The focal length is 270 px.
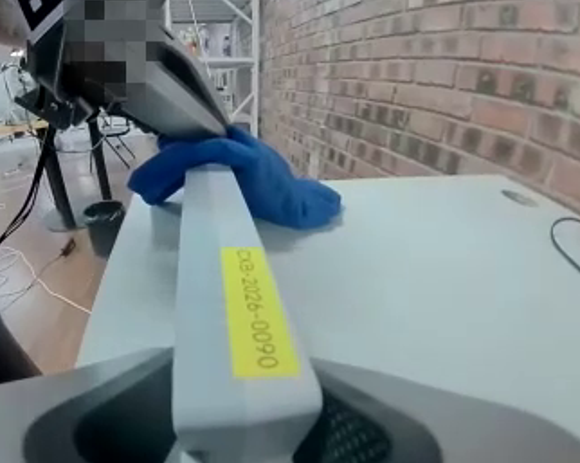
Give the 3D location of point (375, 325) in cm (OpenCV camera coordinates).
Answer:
(4.8, 5.2, 15.0)

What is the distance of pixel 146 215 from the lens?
223 mm

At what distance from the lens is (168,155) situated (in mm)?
181

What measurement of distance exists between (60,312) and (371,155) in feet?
4.408

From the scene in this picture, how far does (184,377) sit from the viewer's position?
0.066 metres

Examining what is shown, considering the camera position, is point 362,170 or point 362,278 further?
point 362,170

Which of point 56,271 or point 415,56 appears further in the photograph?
point 56,271

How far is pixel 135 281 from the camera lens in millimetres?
151

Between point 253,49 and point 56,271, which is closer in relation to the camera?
point 56,271

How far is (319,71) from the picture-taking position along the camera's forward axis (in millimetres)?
1001

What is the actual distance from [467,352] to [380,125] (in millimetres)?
733

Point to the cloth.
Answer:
(245,182)

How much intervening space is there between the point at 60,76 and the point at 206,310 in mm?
166

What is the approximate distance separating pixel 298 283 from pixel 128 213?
168mm

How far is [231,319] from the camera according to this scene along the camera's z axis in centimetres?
8.6

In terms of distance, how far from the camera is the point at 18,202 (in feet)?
5.180

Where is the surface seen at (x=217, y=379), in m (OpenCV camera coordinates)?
(-0.018, 0.040, 0.067)

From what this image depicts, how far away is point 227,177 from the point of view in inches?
6.81
